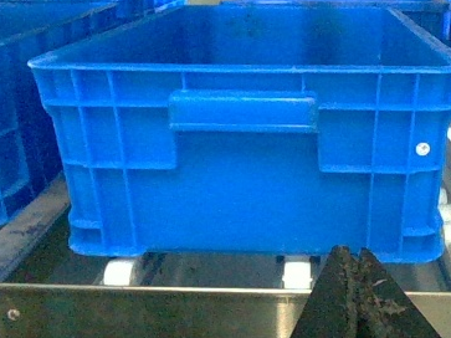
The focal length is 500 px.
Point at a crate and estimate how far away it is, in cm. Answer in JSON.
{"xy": [232, 129], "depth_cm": 34.7}
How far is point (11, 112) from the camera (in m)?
0.459
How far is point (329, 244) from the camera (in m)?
0.410
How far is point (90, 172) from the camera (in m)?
0.383
